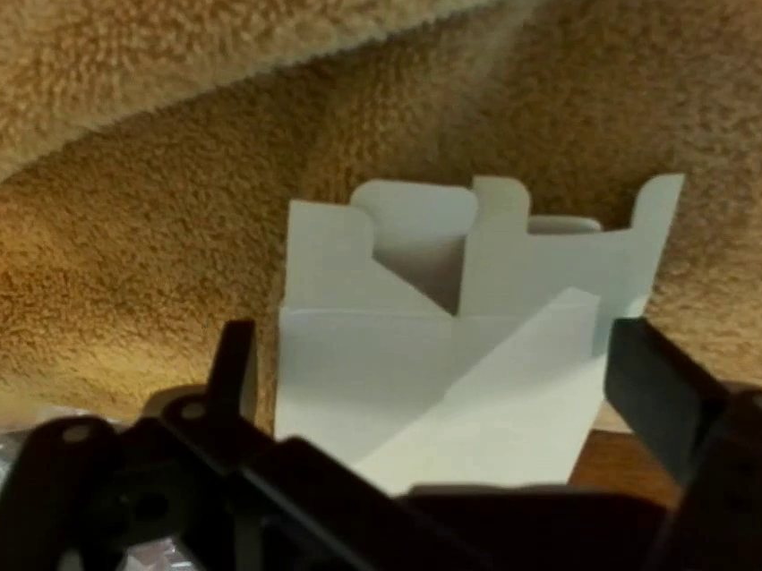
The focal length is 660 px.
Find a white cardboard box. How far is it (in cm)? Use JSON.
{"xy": [362, 374], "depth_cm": 15.5}
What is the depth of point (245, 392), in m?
0.13
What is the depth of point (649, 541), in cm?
8.5
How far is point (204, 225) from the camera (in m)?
0.17
